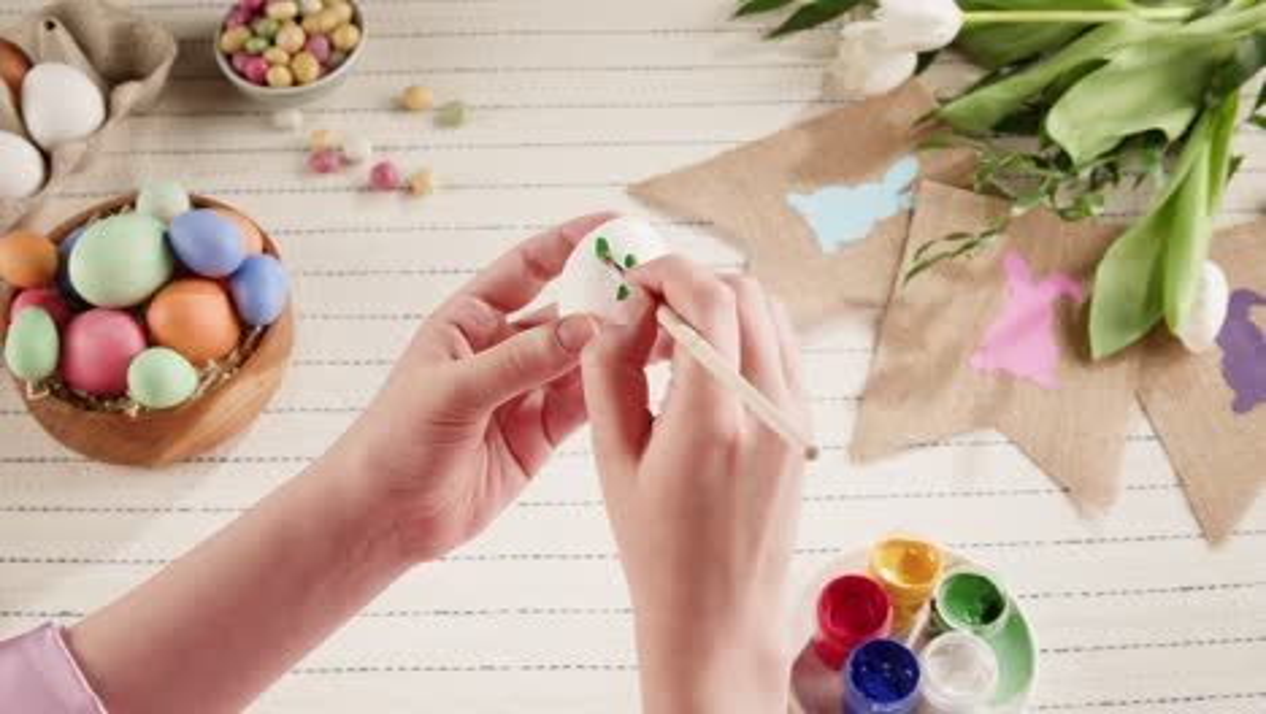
**Question:** Not the length, the width: how wide is the green egg at <120, 260>? (Unit: meters) Digits only.
**Answer:** 0.049

**Question:** Not the length, the width: how wide is the paint container at <850, 617>? (Unit: meters) Digits only.
**Answer:** 0.040

**Question:** How long is the white egg at <601, 277>? (Unit: meters) Digits only.
**Answer:** 0.059

**Question:** Which of the felt bunny shape at <856, 204> and the white egg at <601, 277> is at the greater distance from the camera?
**Answer:** felt bunny shape

**Question:** Which is the more distant of the paint container at <850, 617> and the pink bunny cutout at <1026, 325>?
**Answer:** pink bunny cutout

**Question:** Looking at this photo, what's the depth of the green egg at <120, 260>? (Unit: meters) Digits only.
**Answer:** 1.155

